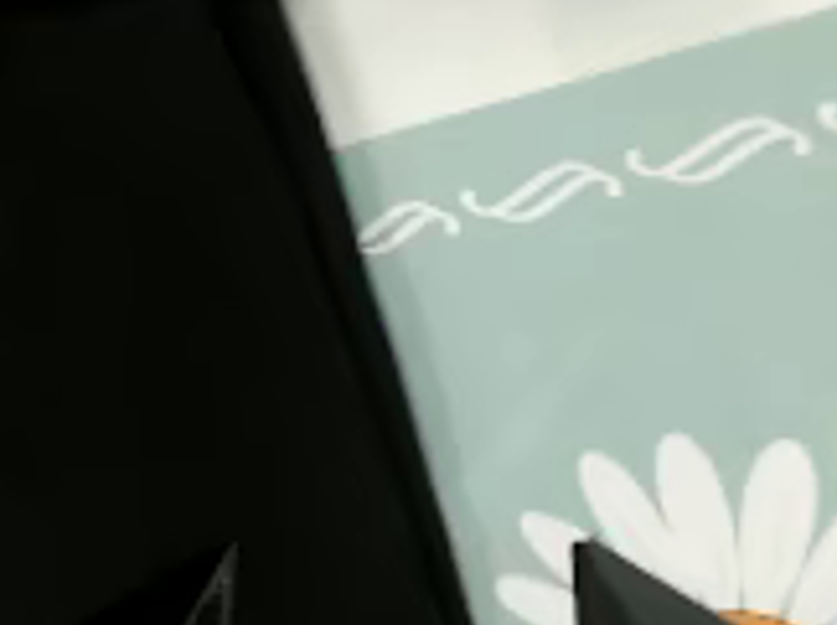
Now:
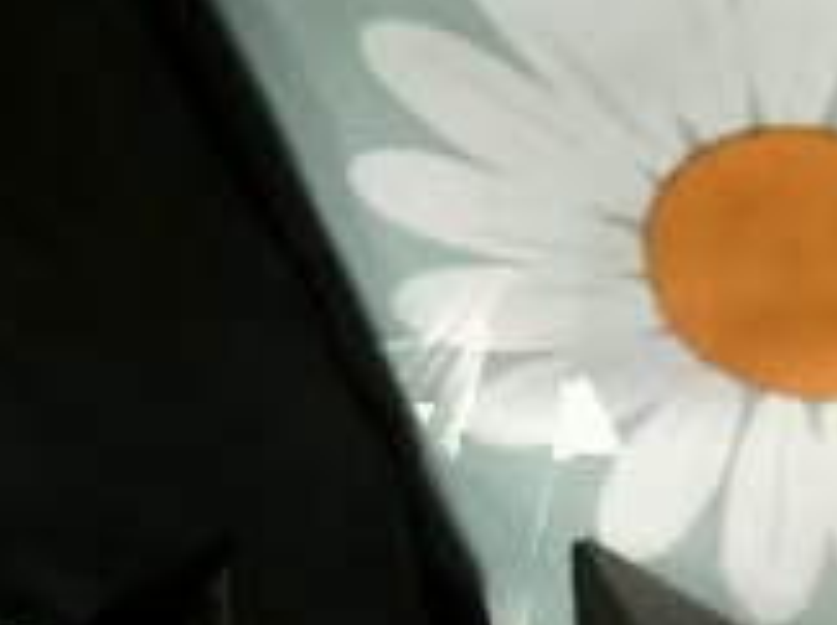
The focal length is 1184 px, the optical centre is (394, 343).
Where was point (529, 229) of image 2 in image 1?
hidden
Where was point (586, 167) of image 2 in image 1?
hidden
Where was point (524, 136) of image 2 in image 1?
hidden
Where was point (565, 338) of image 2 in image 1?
out of view
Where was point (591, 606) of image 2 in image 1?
on the gripper
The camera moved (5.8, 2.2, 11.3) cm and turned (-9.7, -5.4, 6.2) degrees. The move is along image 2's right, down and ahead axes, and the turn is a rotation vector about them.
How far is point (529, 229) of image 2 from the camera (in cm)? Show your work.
In image 1: hidden, so can't triangulate
Depth by eye ≈ 17.8 cm
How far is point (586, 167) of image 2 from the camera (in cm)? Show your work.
In image 1: hidden, so can't triangulate
Depth by eye ≈ 16.7 cm
